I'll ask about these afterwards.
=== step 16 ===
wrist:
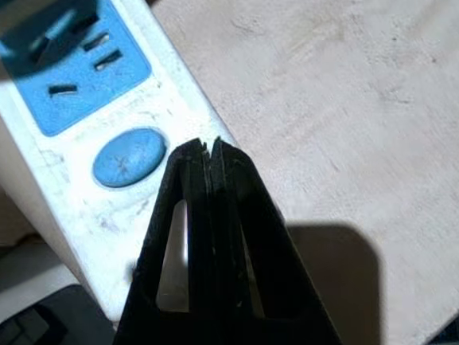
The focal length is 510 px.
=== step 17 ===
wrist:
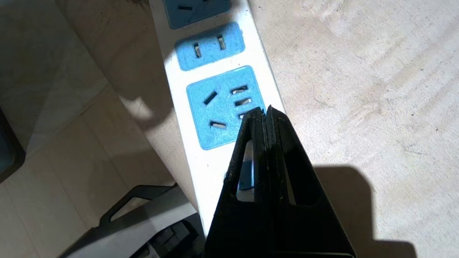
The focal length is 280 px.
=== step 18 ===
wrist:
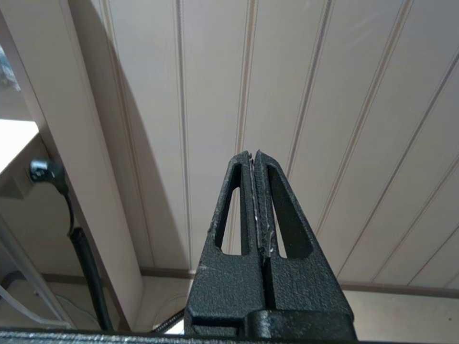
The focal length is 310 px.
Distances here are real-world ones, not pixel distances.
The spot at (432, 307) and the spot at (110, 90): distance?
114.1 cm
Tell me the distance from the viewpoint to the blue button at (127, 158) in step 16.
11.7 cm
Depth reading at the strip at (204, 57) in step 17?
13.2 cm
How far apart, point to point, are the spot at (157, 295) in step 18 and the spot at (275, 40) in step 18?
85.4 cm
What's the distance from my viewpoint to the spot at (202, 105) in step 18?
59.5 cm
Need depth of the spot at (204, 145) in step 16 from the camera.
12.1 cm
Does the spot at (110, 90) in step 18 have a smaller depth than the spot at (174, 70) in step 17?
nope
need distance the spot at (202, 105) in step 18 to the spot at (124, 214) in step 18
37.1 cm
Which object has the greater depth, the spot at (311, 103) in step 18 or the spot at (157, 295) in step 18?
the spot at (157, 295) in step 18
